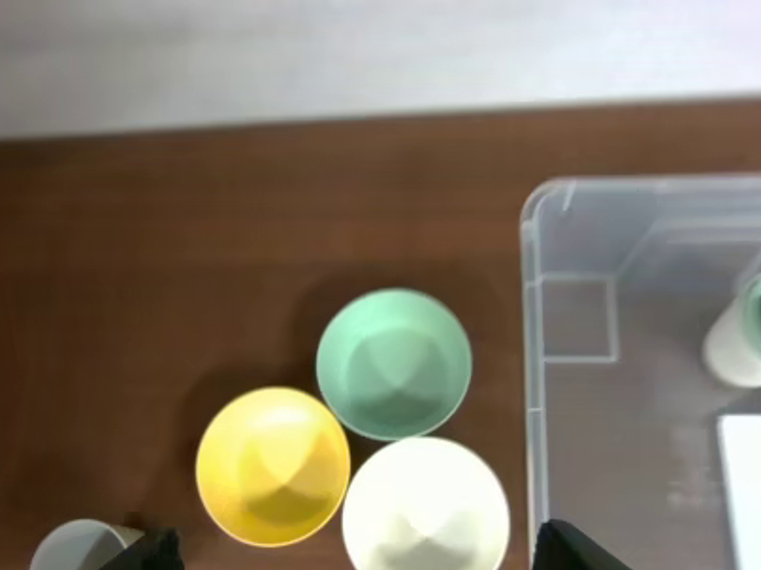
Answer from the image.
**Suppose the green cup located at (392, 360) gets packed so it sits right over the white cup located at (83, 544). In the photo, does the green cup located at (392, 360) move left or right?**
left

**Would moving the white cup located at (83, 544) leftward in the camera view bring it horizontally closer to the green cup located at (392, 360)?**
no

